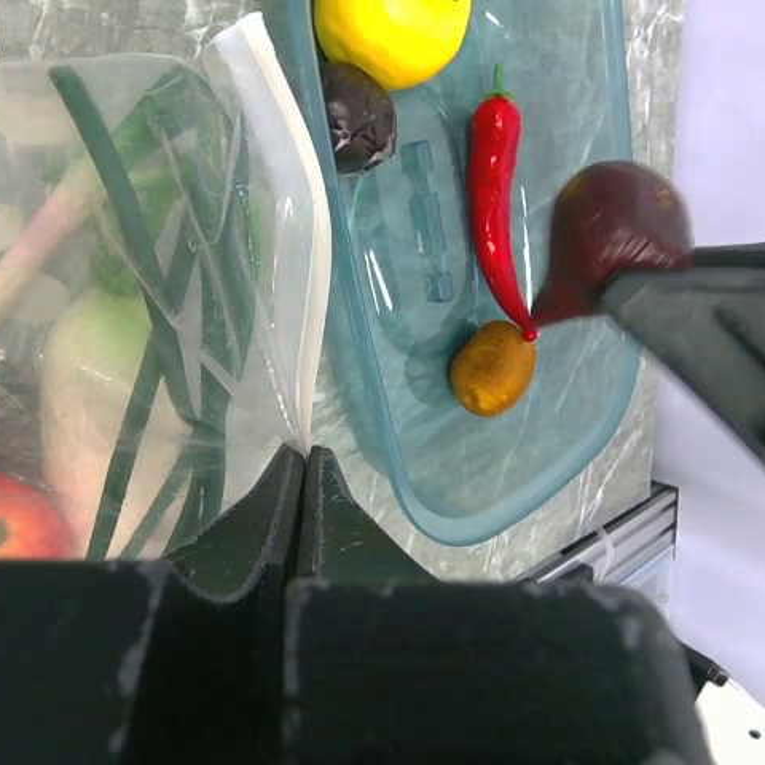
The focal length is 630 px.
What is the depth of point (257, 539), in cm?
8.8
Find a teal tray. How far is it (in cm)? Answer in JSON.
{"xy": [410, 295], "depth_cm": 41.7}
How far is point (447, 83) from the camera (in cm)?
40.8
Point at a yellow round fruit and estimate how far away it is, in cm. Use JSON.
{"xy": [399, 40], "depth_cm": 30.8}
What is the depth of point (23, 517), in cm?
28.4
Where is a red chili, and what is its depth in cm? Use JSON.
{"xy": [499, 118], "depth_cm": 40.6}
